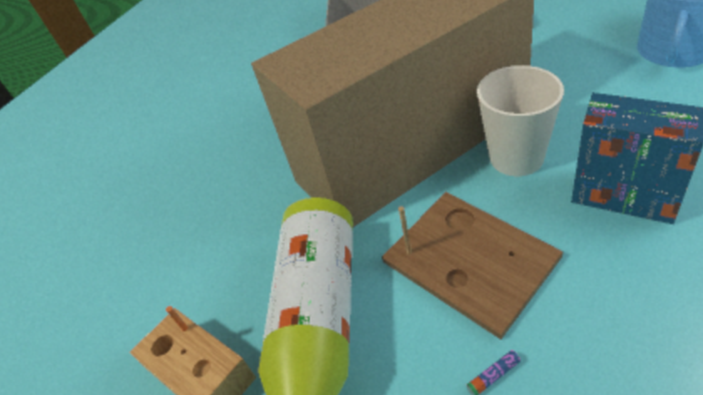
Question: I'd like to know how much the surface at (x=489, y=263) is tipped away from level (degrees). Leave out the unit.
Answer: 0

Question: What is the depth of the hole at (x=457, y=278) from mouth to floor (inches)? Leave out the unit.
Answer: 0.3

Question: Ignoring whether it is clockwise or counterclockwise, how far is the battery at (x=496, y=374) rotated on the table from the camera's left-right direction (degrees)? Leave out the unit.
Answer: 31

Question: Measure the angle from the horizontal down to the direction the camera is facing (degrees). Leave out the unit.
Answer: 46

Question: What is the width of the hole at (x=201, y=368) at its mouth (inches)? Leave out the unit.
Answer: 0.5

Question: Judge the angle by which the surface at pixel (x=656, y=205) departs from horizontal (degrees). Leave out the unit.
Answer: 90

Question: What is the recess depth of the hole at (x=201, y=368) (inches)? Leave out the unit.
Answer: 0.3

